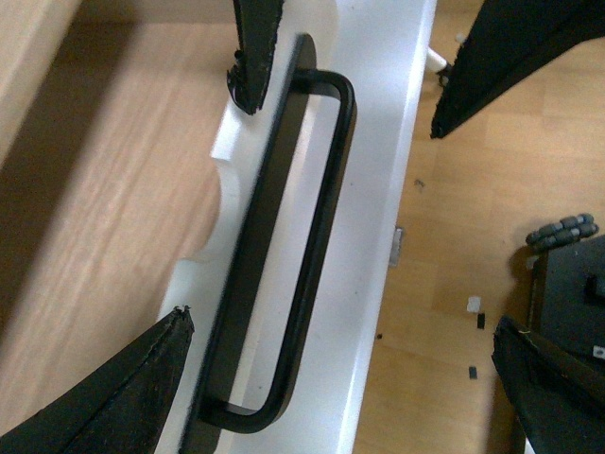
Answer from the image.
[request] Side offset from my fingertips to the handle at (312, 236)?
[reply] left 0.5cm
[request] How far must I push the gripper forward so the fingertips line up with the handle at (312, 236)?
[reply] approximately 5.6cm
